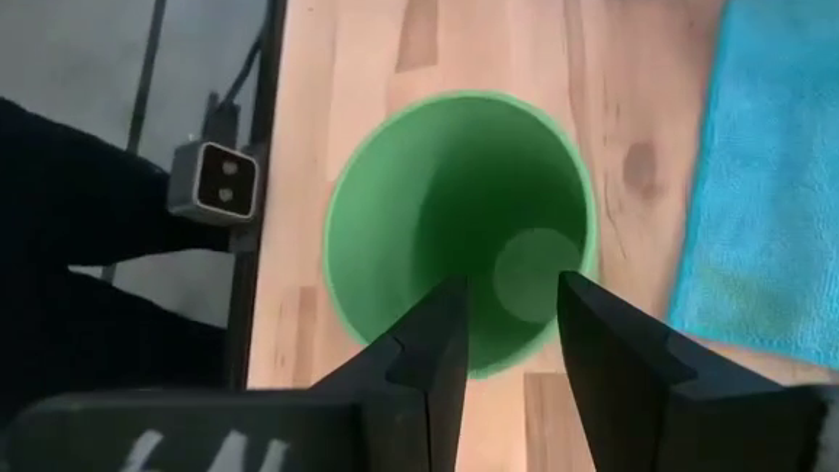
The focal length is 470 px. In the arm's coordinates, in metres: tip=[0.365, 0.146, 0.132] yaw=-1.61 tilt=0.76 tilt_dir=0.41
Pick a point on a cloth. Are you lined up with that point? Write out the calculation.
Cloth: at (801, 288)
Spot straight below the gripper: (603, 329)
Offset right in the picture ~ 0.085 m
Offset up in the picture ~ 0.014 m
Picture right, in the arm's axes = (cos(yaw), sin(yaw)) = (cos(-1.61), sin(-1.61)) = (-0.039, -0.999)
Picture up, in the arm's axes = (-sin(yaw), cos(yaw)) = (0.999, -0.039)
Move = offset right * picture right + offset up * picture up = 0.085 * (-0.039, -0.999) + 0.014 * (0.999, -0.039) = (0.011, -0.085) m
Target = tip + move = (0.365, 0.146) + (0.011, -0.085) = (0.376, 0.061) m
Distance to move = sqrt(0.011**2 + (-0.085)**2) = 0.086 m
Lined up (within 0.02 m)? 0.086 >= 0.02, so no
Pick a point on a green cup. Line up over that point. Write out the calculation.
Green cup: at (462, 198)
Spot straight below the gripper: (603, 329)
Offset right in the picture ~ -0.047 m
Offset up in the picture ~ 0.052 m
Picture right, in the arm's axes = (cos(yaw), sin(yaw)) = (cos(-1.61), sin(-1.61)) = (-0.039, -0.999)
Picture up, in the arm's axes = (-sin(yaw), cos(yaw)) = (0.999, -0.039)
Move = offset right * picture right + offset up * picture up = -0.047 * (-0.039, -0.999) + 0.052 * (0.999, -0.039) = (0.054, 0.045) m
Target = tip + move = (0.365, 0.146) + (0.054, 0.045) = (0.419, 0.191) m
Distance to move = sqrt(0.054**2 + 0.045**2) = 0.070 m
Lined up already (within 0.02 m)? 0.070 >= 0.02, so no
